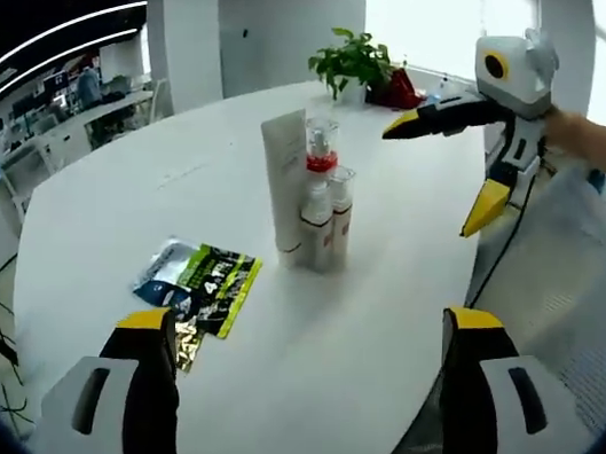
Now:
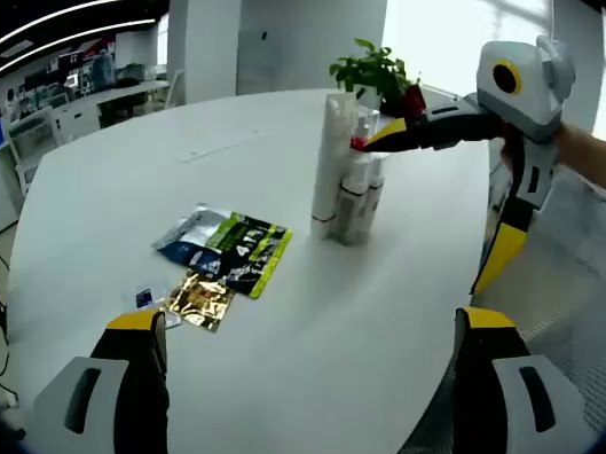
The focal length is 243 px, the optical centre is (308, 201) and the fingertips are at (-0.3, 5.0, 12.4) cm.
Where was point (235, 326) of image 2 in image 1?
[206, 367]
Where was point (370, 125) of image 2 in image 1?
[329, 141]
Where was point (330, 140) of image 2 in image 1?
[280, 169]
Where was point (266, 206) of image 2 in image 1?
[236, 234]
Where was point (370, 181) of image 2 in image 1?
[334, 207]
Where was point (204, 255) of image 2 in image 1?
[175, 293]
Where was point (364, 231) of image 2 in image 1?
[339, 253]
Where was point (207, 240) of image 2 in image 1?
[178, 278]
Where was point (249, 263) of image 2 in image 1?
[216, 300]
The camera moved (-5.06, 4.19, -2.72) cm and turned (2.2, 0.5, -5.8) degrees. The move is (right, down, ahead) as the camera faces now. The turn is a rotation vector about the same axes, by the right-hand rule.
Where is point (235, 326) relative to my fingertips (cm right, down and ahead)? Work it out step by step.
Same point in image 1: (206, 367)
Lens distortion: too large to triangulate
Depth by eye: about 20.8 cm
Right of the camera: about -7.2 cm
Down from the camera: about 12.2 cm
From the fingertips = (right, down, depth) - fingertips = (-7.2, 12.2, 20.8) - (-0.3, 5.0, 12.4) = (-6.9, 7.2, 8.4) cm
Is that point where the fingertips would close? no
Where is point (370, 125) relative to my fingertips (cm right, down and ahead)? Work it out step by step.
Same point in image 1: (329, 141)
Lens distortion: too large to triangulate
Depth by eye: about 28.9 cm
Right of the camera: about 7.8 cm
Down from the camera: about -9.6 cm
From the fingertips = (right, down, depth) - fingertips = (7.8, -9.6, 28.9) - (-0.3, 5.0, 12.4) = (8.1, -14.6, 16.5) cm
Is that point where the fingertips would close? no
